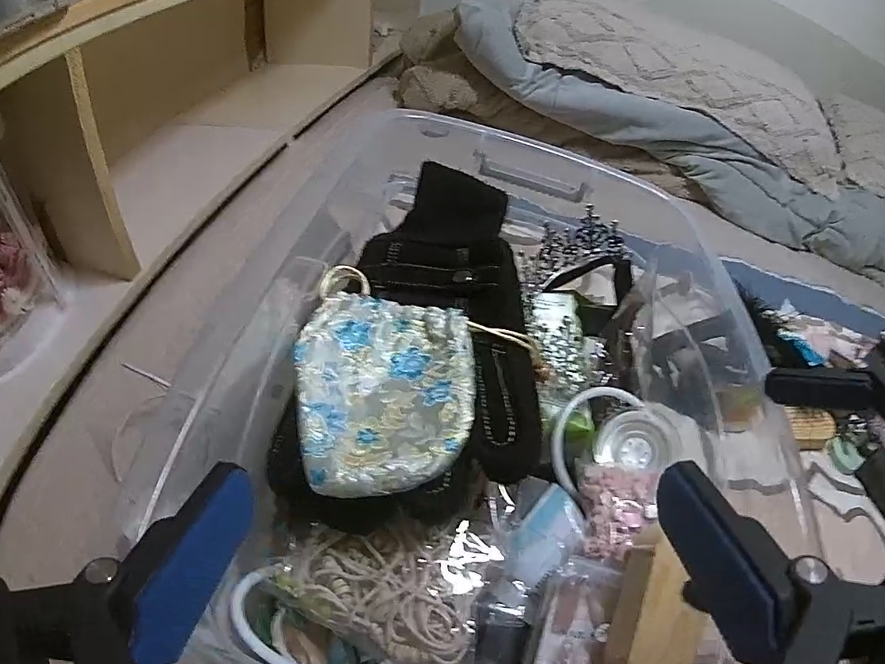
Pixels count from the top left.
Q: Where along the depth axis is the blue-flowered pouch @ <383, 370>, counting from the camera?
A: 9.2 inches
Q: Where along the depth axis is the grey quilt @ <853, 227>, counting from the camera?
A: 26.9 inches
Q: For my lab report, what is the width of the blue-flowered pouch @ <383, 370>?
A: 3.2 inches
